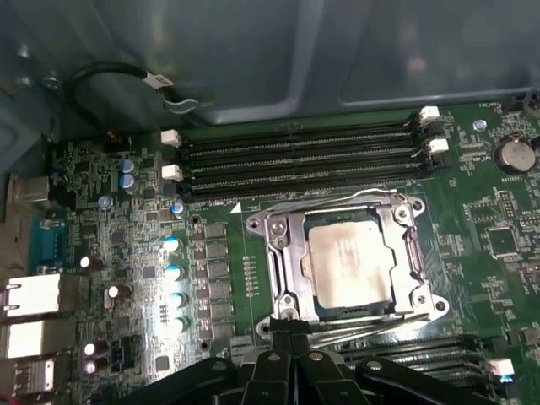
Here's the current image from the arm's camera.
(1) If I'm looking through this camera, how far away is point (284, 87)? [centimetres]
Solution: 18.3 centimetres
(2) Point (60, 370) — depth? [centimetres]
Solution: 15.8 centimetres
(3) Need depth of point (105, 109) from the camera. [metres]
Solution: 0.175 metres
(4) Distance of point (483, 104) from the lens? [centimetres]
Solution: 21.4 centimetres
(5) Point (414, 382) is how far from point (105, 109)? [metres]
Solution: 0.183 metres
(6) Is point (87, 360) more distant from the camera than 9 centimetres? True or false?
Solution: true
